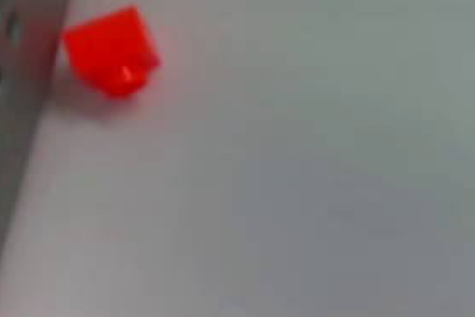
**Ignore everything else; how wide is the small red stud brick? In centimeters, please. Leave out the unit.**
1.6

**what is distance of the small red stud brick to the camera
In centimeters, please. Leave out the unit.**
20.5

